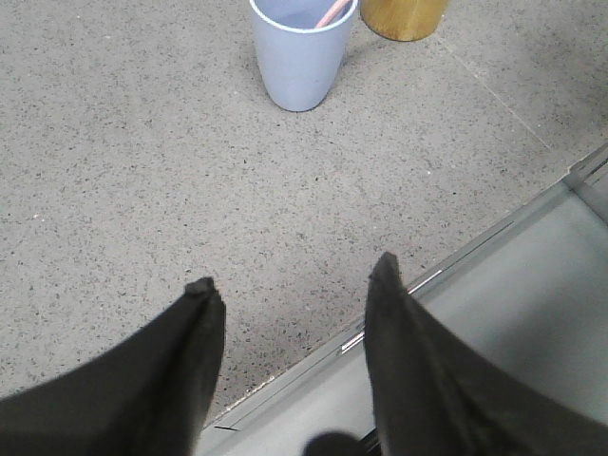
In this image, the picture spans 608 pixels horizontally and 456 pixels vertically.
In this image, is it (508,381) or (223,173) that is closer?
(508,381)

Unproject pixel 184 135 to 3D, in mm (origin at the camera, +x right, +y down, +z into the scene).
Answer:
(-103, -61, 400)

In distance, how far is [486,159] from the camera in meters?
0.405

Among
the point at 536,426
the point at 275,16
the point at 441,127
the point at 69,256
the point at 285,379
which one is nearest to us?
the point at 536,426

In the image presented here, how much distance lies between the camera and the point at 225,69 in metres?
0.434

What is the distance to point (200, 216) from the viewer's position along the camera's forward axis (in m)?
0.367

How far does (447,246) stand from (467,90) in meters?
0.161

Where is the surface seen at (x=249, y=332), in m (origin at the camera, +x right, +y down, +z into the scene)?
(-0.039, 0.088, 0.330)

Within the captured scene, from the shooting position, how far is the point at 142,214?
1.199 feet

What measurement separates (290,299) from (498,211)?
0.186 m

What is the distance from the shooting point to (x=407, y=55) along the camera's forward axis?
45.3 centimetres

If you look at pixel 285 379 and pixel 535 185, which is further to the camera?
pixel 535 185

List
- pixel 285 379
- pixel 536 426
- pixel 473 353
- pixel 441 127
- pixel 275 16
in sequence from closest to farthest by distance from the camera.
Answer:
pixel 536 426 < pixel 473 353 < pixel 285 379 < pixel 275 16 < pixel 441 127

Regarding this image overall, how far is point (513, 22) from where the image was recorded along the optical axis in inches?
18.93

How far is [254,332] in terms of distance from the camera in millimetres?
330

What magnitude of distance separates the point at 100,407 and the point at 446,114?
1.340 ft

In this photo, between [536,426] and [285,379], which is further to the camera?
[285,379]

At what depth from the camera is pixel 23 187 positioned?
370 mm

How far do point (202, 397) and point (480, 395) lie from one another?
5.7cm

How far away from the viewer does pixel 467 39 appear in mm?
467

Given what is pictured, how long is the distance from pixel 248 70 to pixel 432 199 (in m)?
0.205

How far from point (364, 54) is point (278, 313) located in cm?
26.3

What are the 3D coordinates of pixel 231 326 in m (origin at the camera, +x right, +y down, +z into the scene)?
(-0.052, 0.085, 0.331)
